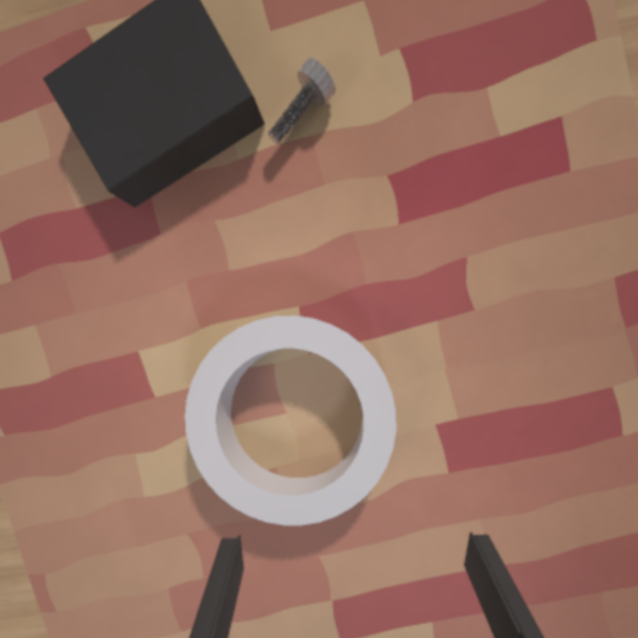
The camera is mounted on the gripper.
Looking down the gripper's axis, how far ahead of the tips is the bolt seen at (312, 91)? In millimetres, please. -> 135 millimetres.
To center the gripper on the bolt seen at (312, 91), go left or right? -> Left.
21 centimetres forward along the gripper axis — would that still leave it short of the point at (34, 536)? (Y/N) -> N.
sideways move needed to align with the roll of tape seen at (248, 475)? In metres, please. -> Left: 0.050 metres.
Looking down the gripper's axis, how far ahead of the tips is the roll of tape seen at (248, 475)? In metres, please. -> 0.076 metres.
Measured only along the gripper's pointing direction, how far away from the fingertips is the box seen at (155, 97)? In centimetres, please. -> 12.7 centimetres.
